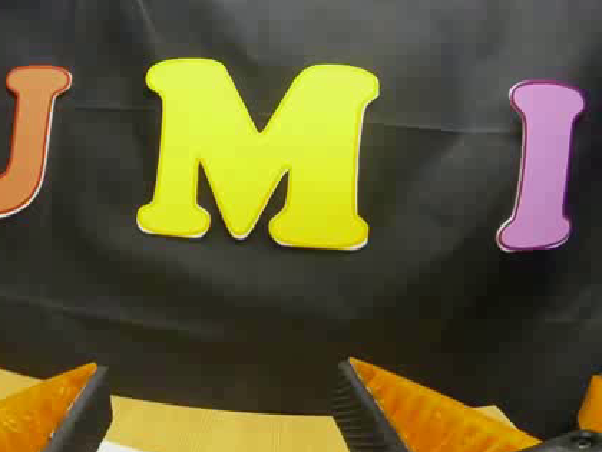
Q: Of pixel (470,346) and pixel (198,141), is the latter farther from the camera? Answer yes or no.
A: No.
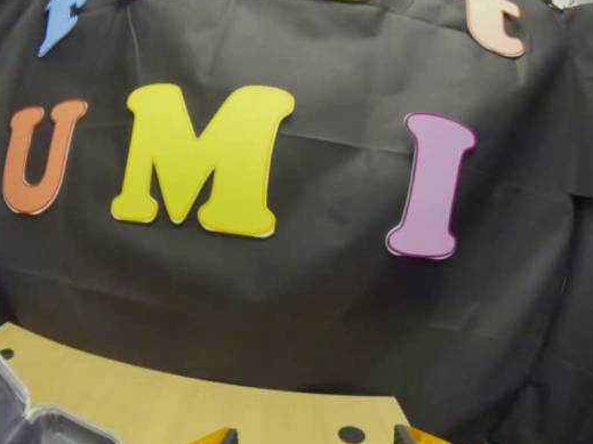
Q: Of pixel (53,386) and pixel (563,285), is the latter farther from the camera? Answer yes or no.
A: Yes.
